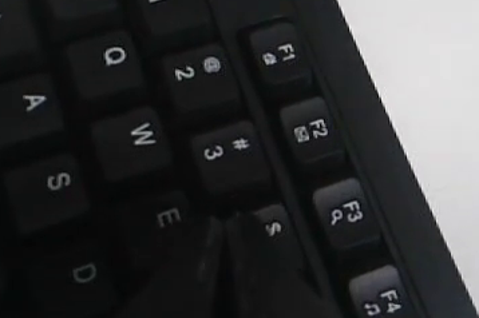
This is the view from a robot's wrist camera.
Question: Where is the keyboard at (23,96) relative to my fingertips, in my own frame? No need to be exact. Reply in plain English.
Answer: 42 mm left, 28 mm up and 32 mm forward, gripper frame.

